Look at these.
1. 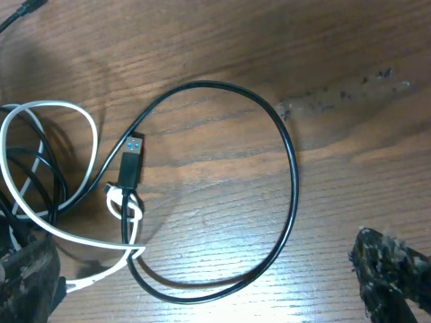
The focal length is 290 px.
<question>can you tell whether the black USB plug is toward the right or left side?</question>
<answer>Left</answer>
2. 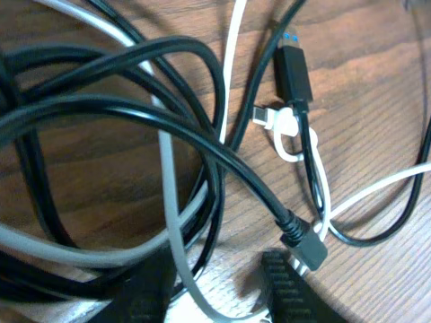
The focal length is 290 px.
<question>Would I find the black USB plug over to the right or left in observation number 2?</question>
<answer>Right</answer>
